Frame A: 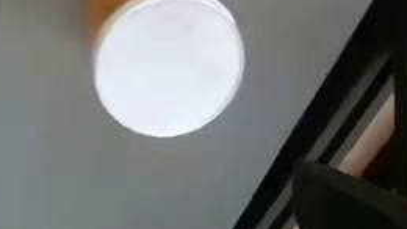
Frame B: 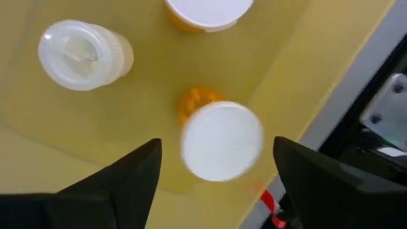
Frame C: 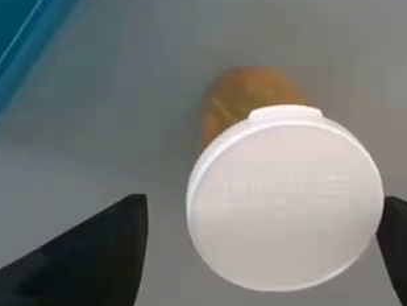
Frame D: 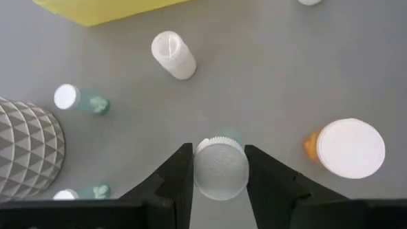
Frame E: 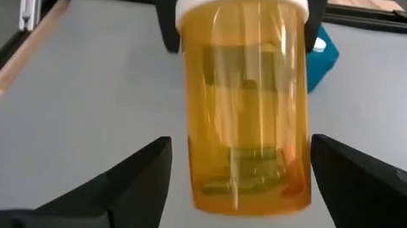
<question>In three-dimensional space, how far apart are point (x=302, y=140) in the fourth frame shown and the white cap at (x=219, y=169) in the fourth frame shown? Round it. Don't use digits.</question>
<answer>Sixteen centimetres.</answer>
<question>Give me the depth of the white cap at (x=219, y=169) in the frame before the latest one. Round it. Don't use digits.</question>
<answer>Ten centimetres.</answer>
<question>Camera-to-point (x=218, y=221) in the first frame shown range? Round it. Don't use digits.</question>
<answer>Twenty-eight centimetres.</answer>
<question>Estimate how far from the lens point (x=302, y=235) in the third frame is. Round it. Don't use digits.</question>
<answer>Nine centimetres.</answer>
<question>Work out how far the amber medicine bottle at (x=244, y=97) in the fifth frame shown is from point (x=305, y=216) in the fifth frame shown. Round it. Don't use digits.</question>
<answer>Twenty-two centimetres.</answer>
